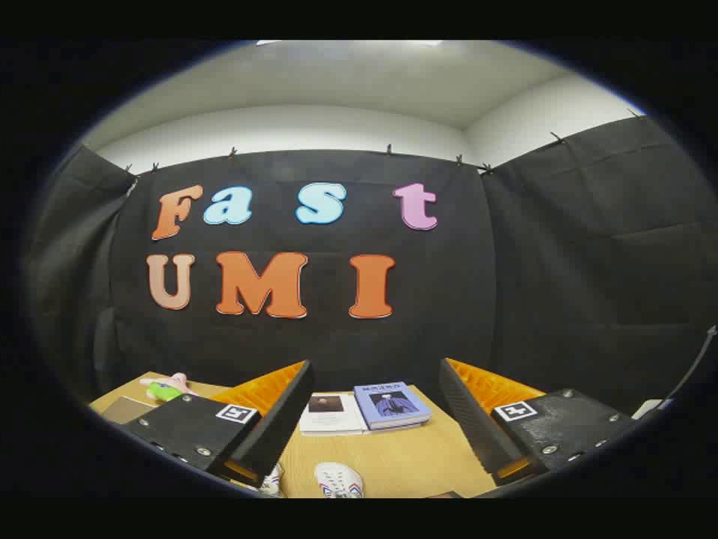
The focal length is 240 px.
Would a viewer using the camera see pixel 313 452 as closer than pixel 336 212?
Yes

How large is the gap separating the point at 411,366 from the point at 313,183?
37.36 inches

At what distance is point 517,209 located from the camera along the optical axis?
0.930 m

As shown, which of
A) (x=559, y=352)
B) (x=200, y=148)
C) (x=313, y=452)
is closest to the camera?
(x=313, y=452)

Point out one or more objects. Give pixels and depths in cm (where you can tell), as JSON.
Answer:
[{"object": "wooden table", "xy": [410, 457], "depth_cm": 40.7}, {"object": "small plush toy", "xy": [167, 387]}, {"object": "white shoe", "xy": [339, 478]}]

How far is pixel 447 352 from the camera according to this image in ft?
3.023

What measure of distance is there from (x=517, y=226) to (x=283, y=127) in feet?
5.878

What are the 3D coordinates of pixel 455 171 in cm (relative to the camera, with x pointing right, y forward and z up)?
(47.2, 107.9, 57.7)

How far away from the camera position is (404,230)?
0.974 meters

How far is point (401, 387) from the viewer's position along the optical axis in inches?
29.53

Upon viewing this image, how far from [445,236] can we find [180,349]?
1.264 m

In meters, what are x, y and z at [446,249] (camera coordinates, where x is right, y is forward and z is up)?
(0.367, 0.989, 0.099)

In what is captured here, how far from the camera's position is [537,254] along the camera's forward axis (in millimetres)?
828

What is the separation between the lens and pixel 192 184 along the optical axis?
34.38 inches

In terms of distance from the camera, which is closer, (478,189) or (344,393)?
(344,393)

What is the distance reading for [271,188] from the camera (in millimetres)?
927

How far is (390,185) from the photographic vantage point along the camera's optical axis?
3.287 feet

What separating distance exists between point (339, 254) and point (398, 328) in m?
0.393
